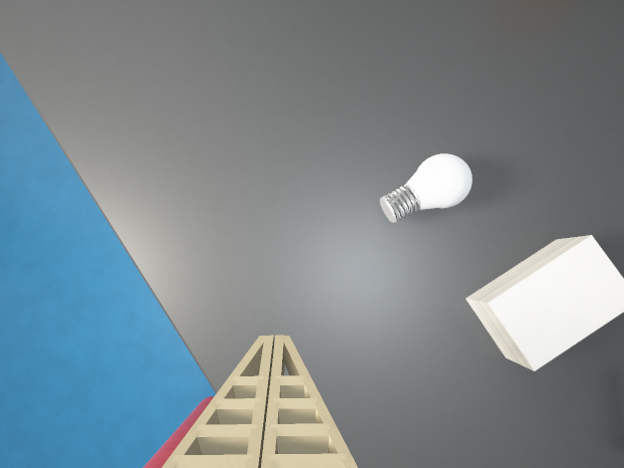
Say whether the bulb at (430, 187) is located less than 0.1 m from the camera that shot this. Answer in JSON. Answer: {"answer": false}
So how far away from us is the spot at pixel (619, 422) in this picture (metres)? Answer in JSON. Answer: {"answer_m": 0.198}
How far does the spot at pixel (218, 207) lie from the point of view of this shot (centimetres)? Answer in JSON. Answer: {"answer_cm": 21.5}
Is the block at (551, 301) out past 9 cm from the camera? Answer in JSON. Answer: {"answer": true}
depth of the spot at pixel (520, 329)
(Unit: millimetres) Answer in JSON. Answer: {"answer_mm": 176}
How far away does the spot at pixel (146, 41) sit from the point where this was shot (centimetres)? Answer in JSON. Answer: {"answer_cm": 22.7}
